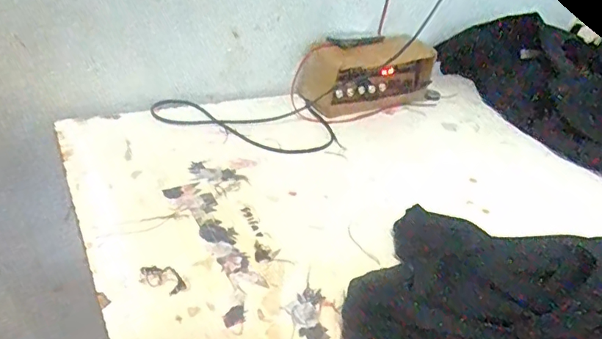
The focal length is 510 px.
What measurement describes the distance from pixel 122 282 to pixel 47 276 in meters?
0.358

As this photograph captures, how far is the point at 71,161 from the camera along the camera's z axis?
54.6 centimetres

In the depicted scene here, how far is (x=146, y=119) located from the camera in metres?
0.627

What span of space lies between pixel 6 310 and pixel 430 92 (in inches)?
27.03

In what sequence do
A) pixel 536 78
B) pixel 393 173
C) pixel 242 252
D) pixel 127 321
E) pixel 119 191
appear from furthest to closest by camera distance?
pixel 536 78, pixel 393 173, pixel 119 191, pixel 242 252, pixel 127 321

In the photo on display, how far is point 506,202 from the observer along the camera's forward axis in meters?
0.576

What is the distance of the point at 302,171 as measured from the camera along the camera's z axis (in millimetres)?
576

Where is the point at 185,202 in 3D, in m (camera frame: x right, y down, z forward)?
(-0.116, 0.033, 0.509)

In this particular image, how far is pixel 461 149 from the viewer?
2.131 feet

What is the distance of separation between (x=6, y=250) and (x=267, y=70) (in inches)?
16.34

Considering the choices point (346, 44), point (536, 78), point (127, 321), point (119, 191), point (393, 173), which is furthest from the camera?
point (536, 78)

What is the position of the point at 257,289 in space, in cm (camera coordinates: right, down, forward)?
(-3.7, 10.1, 42.8)

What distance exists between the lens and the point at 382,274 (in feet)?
1.349

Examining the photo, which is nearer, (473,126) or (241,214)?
(241,214)

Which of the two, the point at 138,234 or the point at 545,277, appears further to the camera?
the point at 138,234

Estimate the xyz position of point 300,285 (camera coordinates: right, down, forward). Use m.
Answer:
(0.000, 0.099, 0.437)

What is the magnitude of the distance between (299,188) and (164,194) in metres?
0.140

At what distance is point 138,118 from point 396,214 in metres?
0.337

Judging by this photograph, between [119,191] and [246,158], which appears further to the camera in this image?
[246,158]

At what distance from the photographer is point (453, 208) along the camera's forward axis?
55.2 cm

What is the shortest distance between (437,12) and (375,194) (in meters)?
0.334

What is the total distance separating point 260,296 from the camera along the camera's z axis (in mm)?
423

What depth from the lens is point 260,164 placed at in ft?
1.917
